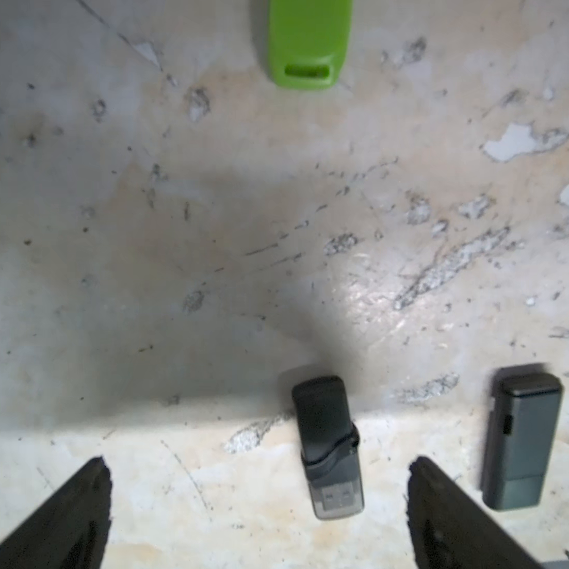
(1) What is the distance between the camera and the dark grey drive at (521, 437)?
A) 6 cm
B) 12 cm
Solution: B
(2) What is the Euclidean distance between the dark grey drive at (521, 437) and the green drive at (309, 26)?
A) 14 cm
B) 44 cm
C) 20 cm
D) 30 cm
Solution: A
(3) what length is the dark grey drive at (521, 437)
A) 12 cm
B) 5 cm
Solution: B
